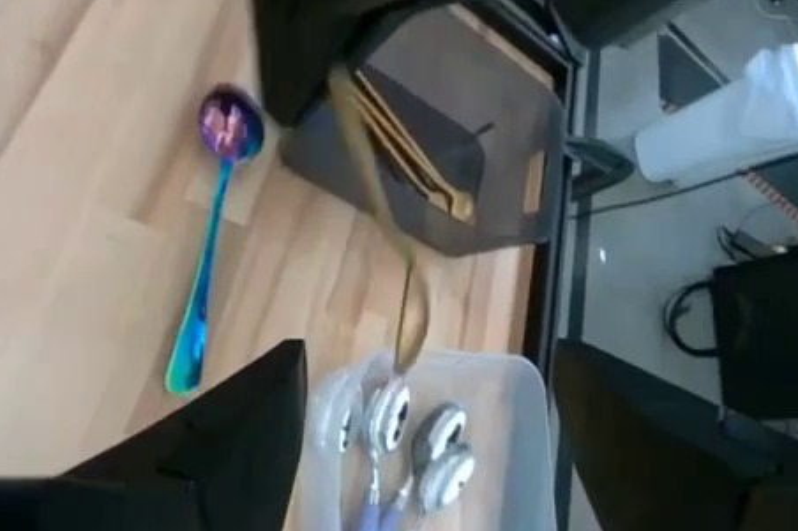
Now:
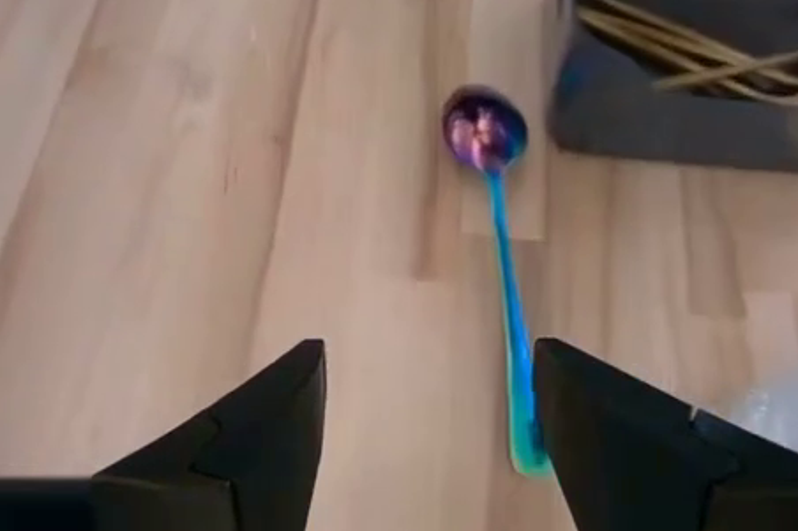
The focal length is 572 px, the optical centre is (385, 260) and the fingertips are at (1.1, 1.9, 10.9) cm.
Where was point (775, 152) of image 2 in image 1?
[414, 225]
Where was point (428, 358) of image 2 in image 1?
[123, 286]
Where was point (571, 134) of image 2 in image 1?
[294, 157]
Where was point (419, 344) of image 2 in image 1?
[119, 273]
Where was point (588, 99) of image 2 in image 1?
[318, 137]
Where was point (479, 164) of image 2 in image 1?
[218, 151]
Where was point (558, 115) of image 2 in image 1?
[291, 138]
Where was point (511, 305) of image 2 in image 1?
[206, 264]
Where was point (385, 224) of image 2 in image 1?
[122, 166]
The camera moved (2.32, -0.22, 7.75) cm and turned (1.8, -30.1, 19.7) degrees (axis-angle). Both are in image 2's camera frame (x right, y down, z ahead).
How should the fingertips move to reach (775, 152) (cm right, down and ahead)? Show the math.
Match in image 1: (414, 225)
Lens distortion: too large to triangulate
Depth ≈ 28.5 cm
Right of the camera ≈ 19.8 cm
Down from the camera ≈ -5.5 cm
Offset = (right, down, depth) − fingertips = (19.8, -5.5, 28.5) − (1.1, 1.9, 10.9) = (18.7, -7.4, 17.6) cm
Would the fingertips close on that exact spot? no
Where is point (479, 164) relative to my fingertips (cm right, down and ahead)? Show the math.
Match in image 1: (218, 151)
Lens distortion: small, but the shift is too small to rely on once the turn is undone
Depth ≈ 29.2 cm
Right of the camera = (x − centre x) × depth / focal length = (479 − 385) × 29.2 / 572 = 4.8 cm
Down from the camera = (y − centre y) × depth / focal length = (164 − 260) × 29.2 / 572 = -4.9 cm
Offset = (right, down, depth) − fingertips = (4.8, -4.9, 29.2) − (1.1, 1.9, 10.9) = (3.7, -6.8, 18.3) cm
Would the fingertips close on that exact spot? no
